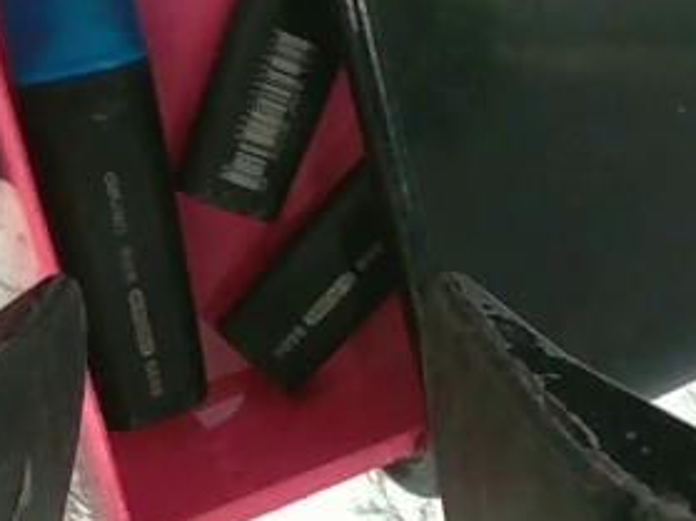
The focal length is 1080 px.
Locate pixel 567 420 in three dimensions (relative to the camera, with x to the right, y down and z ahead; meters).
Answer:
(0.018, 0.013, 0.094)

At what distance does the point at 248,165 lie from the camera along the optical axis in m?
0.218

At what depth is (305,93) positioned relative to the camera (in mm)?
215

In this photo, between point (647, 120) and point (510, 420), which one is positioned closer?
point (510, 420)

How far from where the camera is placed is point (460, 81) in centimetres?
19.0

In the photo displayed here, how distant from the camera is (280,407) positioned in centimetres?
23.9

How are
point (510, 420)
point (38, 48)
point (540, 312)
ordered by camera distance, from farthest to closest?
point (540, 312) → point (38, 48) → point (510, 420)

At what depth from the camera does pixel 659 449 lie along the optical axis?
8.8cm

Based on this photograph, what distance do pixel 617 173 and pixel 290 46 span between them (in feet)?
0.222

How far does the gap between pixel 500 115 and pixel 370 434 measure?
73 millimetres

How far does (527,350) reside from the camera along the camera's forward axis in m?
0.113

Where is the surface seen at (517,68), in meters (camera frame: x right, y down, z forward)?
(0.030, -0.035, 0.195)

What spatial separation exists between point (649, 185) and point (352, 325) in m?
0.067

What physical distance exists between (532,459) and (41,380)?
0.055 m

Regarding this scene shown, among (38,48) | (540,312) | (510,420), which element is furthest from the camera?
(540,312)

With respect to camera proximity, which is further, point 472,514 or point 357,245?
point 357,245

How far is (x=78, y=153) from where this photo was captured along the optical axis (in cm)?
19.4

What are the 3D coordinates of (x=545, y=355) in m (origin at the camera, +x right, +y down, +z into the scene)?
(0.020, 0.009, 0.112)

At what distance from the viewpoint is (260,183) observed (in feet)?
0.719

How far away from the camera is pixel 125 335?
0.674 ft

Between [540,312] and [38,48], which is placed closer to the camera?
[38,48]

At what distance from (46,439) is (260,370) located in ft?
0.389

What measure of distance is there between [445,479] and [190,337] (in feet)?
0.295
